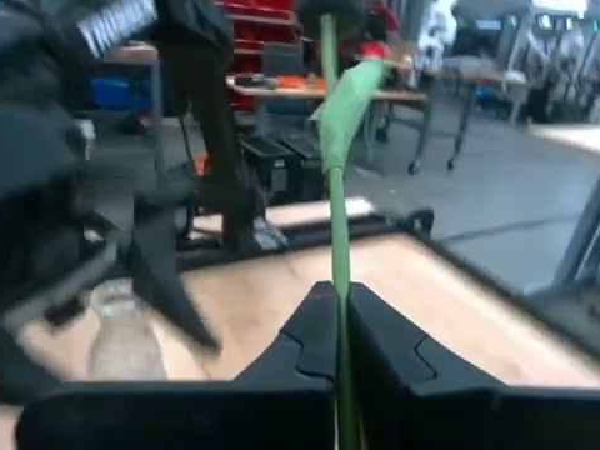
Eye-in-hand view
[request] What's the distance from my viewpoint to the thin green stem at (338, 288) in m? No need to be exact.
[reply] 0.1 m
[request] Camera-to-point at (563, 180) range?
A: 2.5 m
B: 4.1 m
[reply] B
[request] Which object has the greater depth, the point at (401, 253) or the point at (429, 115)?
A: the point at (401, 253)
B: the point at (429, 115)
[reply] B
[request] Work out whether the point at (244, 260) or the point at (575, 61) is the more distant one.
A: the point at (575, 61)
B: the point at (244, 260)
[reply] A
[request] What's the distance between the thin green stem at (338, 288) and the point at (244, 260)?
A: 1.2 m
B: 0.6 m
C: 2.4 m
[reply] B
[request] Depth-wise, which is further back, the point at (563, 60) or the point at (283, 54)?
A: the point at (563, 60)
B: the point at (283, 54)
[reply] A
